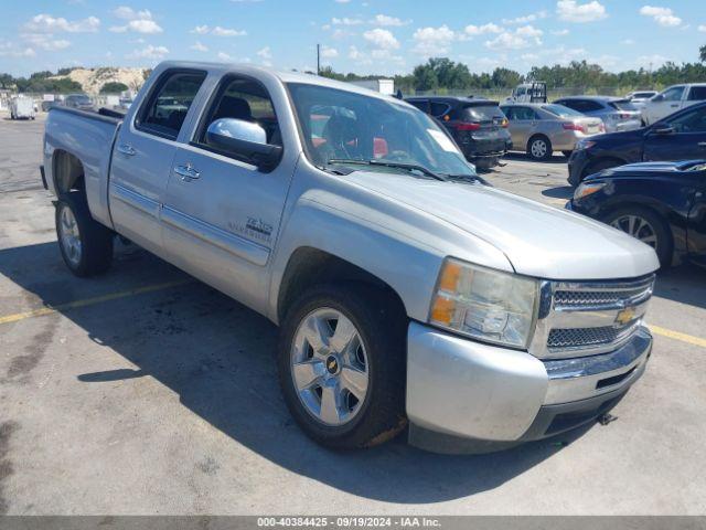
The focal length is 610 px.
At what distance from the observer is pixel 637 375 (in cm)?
312

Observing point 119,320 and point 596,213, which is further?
point 596,213

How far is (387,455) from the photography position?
3109 millimetres

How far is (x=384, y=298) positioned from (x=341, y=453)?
825mm

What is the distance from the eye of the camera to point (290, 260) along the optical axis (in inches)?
129

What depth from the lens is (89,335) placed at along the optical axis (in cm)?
441

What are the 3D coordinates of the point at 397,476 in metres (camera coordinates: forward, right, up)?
(2.94, 0.21, -1.01)

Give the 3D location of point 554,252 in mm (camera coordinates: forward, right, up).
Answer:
(2727, 895, 56)

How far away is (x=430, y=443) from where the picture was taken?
2744 millimetres

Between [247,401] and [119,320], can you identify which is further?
[119,320]

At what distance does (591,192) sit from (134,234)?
15.0 feet

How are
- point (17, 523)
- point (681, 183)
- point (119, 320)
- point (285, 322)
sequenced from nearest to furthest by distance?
point (17, 523), point (285, 322), point (119, 320), point (681, 183)

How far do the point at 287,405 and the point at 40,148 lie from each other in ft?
65.8

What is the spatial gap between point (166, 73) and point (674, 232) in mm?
4804

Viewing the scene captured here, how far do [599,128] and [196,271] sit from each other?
51.0ft

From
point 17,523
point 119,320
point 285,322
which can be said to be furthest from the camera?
point 119,320

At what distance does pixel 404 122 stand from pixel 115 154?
2.27 m

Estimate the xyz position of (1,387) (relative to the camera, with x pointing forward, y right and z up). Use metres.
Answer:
(3.64, -2.08, -0.72)

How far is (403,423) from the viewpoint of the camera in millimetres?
2928

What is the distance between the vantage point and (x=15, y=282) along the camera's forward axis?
558cm

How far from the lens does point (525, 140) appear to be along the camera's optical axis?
681 inches

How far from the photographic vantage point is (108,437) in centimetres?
314
